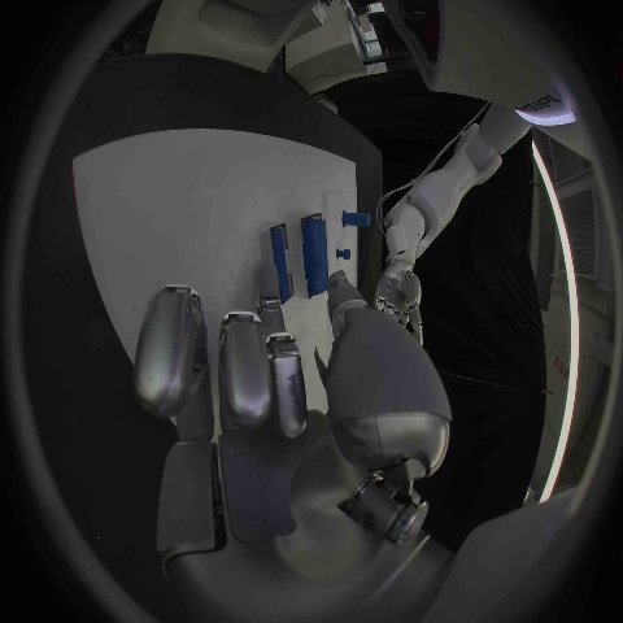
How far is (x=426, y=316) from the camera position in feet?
2.84

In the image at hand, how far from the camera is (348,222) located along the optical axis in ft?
0.84

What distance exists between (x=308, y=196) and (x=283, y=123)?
7.2 centimetres

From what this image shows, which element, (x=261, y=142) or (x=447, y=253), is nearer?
(x=261, y=142)

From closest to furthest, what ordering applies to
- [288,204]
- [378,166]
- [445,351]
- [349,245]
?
[288,204] < [349,245] < [378,166] < [445,351]

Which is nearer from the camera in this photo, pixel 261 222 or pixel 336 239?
pixel 261 222

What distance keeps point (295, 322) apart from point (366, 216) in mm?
167

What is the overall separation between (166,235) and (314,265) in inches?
5.10

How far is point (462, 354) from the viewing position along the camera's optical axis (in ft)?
2.37

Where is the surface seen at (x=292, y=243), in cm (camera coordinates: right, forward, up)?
(-1.3, 15.8, 5.1)

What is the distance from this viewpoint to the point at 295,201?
0.17 meters

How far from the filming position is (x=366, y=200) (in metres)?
0.40

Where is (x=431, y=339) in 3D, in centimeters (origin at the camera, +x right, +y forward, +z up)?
(70.5, 83.6, -12.8)

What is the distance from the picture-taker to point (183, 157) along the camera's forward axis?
0.245ft

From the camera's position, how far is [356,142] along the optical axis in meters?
0.30

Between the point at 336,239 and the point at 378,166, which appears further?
the point at 378,166

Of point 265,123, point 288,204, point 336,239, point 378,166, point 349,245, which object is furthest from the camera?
point 378,166

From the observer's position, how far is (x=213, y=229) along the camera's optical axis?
103mm

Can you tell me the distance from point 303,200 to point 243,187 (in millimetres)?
80

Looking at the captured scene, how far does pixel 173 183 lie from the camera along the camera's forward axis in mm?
74

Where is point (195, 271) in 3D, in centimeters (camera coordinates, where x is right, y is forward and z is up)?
(-7.1, 9.7, 2.0)

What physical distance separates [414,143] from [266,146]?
136.6cm

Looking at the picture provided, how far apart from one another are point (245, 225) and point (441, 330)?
1065 mm
